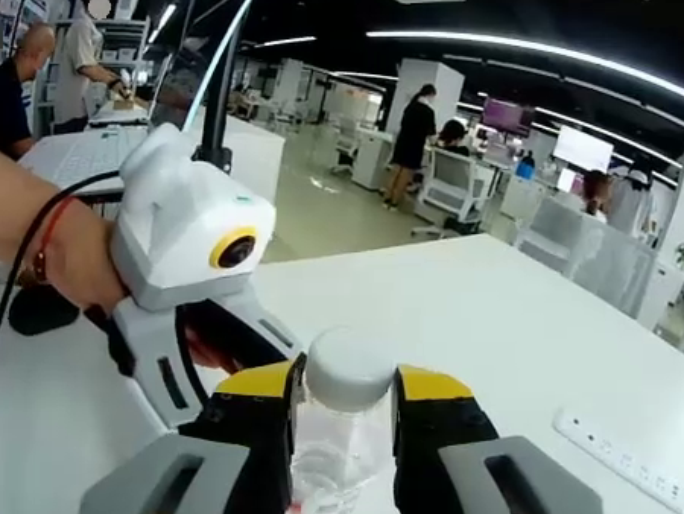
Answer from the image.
Q: Identify whichever of point (125, 324) and point (573, 352) lies farther from the camera.
A: point (573, 352)
Q: Is point (125, 447) in excess of 0.075 m from the lens?
A: yes
Q: Work out which of point (319, 128) and point (509, 3) is closer to the camera.
A: point (509, 3)
Q: Which one is closer to the lens, point (388, 204) or point (101, 186), in this image?
A: point (101, 186)
